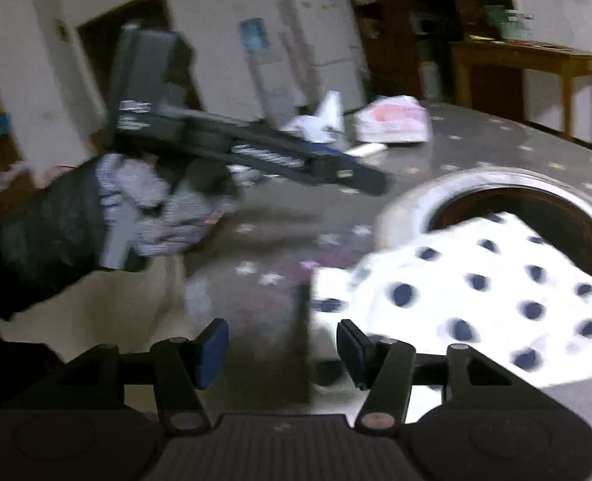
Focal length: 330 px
1. Less than 6 m from the camera: is that where the spot at x=271, y=96 is?
yes
2. What's the distance to the spot at x=40, y=136 from the camera position? Roughly is fine.
about 2.2 m
3. Between the spot at x=484, y=81 and the spot at x=306, y=71, what's closest to the camera?
the spot at x=484, y=81
4. Which of these two is further from the camera: the spot at x=154, y=96, the spot at x=534, y=199?
the spot at x=534, y=199
